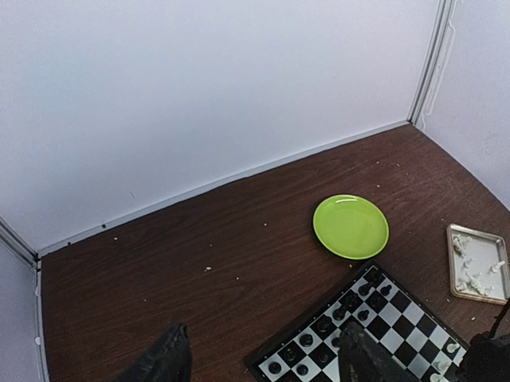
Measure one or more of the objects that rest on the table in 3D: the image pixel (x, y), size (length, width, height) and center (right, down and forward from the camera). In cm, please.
- green plate: [351, 227]; [14.3, 13.8, 1.6]; [18.7, 6.8, 49.2] cm

